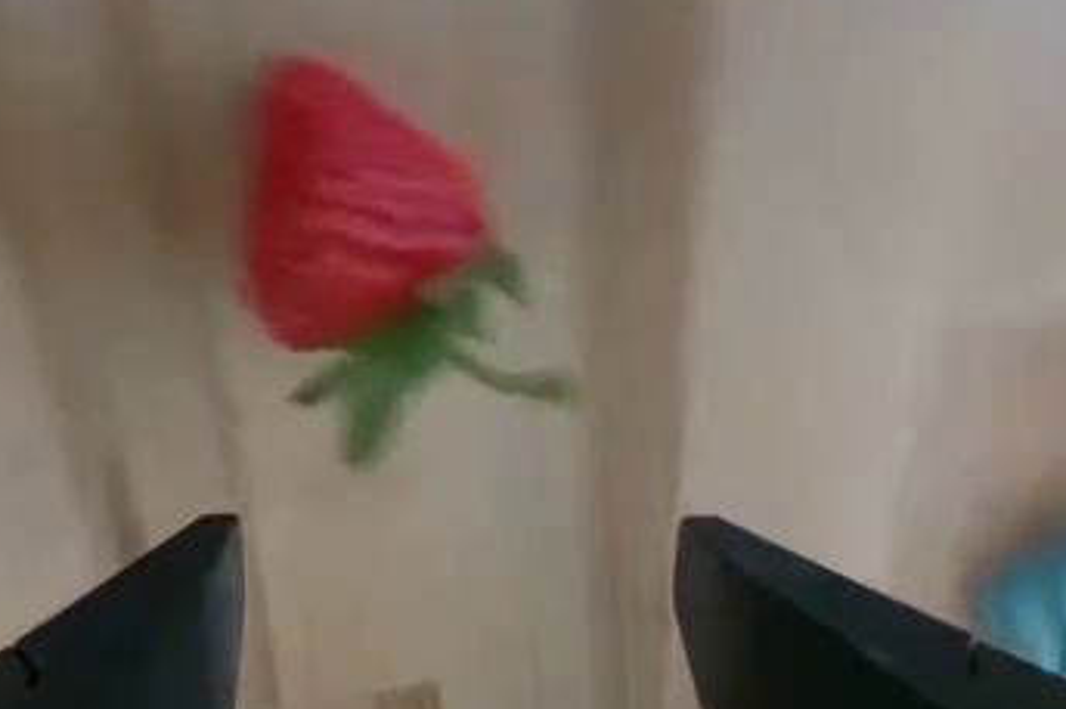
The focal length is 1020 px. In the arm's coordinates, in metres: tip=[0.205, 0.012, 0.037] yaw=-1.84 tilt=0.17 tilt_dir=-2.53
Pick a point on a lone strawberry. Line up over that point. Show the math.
Lone strawberry: at (357, 227)
Going straight down, the gripper lands at: (423, 369)
Gap right in the image ≈ -0.010 m
Gap up in the image ≈ 0.026 m
Image right, in the arm's axes = (cos(yaw), sin(yaw)) = (cos(-1.84), sin(-1.84)) = (-0.266, -0.964)
Image up, in the arm's axes = (-sin(yaw), cos(yaw)) = (0.964, -0.266)
Move = gap right · image right + gap up · image up = -0.010 · (-0.266, -0.964) + 0.026 · (0.964, -0.266) = (0.028, 0.003) m
New position = tip + move = (0.205, 0.012) + (0.028, 0.003) = (0.233, 0.015) m
Length of the move = √(0.028² + 0.003²) = 0.028 m
Already lined up (within 0.02 m)? 0.028 ≥ 0.02, so no
